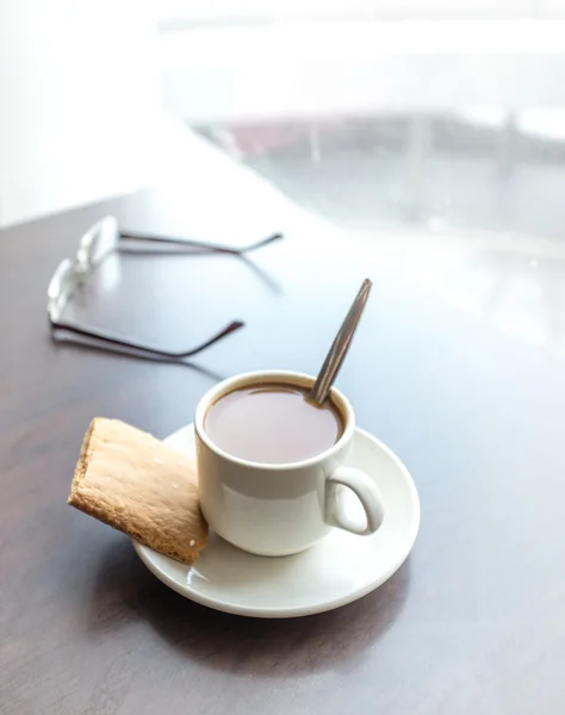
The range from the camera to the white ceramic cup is 22 inches.
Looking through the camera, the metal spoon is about 24 inches away.
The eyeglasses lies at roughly 34 inches from the camera.
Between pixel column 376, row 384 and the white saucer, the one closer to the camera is the white saucer.
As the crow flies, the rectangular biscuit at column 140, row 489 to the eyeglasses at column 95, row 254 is 12 inches.
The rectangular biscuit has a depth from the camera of 23 inches.
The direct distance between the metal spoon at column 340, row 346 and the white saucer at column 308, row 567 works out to 4 inches.
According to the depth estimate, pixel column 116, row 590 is 23 inches from the camera.
